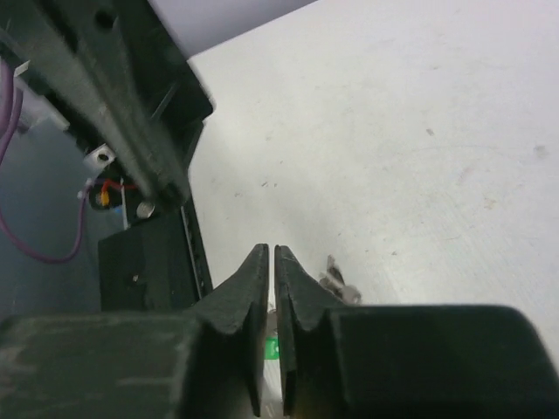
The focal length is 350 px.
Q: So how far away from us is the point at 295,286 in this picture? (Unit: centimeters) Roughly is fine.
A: 9
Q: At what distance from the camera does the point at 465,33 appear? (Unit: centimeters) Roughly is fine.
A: 54
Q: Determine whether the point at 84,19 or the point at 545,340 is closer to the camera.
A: point at 84,19
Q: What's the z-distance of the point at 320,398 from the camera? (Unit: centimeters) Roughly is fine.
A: 3
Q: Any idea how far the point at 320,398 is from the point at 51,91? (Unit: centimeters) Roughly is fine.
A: 19
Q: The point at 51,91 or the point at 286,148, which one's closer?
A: point at 51,91
